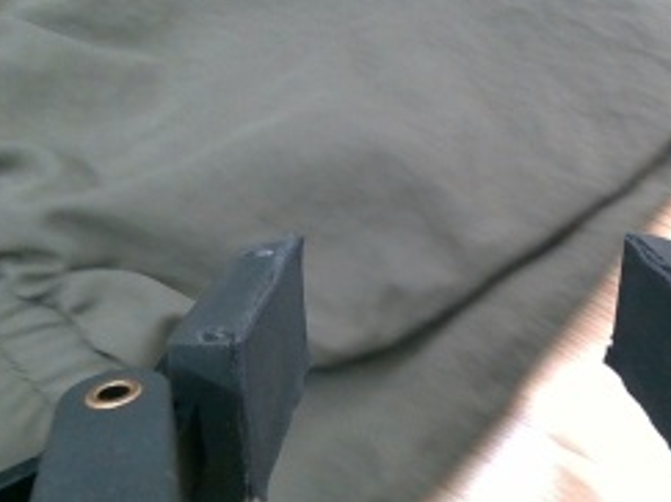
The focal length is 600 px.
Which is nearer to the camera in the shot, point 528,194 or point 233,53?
point 528,194

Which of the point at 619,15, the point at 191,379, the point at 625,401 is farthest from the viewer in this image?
the point at 619,15

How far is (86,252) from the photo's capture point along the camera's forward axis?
160mm

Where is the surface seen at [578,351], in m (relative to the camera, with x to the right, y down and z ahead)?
(0.058, 0.024, 0.138)

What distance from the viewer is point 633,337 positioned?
8.6 cm

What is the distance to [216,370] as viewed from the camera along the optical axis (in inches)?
2.69

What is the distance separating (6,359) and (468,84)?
14.3 centimetres

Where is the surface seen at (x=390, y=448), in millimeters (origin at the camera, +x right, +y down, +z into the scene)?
(12, 42, 129)

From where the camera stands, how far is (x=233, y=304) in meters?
0.077

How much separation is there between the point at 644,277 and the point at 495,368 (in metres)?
0.059

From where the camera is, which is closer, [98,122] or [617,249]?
[617,249]

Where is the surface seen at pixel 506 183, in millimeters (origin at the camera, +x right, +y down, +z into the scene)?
(47, -18, 159)

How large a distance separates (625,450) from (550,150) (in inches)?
3.29

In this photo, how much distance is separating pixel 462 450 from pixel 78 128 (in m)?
0.147

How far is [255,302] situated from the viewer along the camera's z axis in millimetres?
78

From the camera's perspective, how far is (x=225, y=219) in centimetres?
15.4

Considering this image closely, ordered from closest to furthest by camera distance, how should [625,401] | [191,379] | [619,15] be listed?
[191,379], [625,401], [619,15]

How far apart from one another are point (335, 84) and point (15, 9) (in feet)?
0.389

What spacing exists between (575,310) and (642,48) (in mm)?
98

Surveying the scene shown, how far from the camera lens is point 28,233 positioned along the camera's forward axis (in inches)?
6.34

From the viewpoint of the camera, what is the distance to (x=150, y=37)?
0.709ft

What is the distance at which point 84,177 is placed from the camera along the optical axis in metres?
0.178

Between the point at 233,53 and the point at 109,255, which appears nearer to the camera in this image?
the point at 109,255
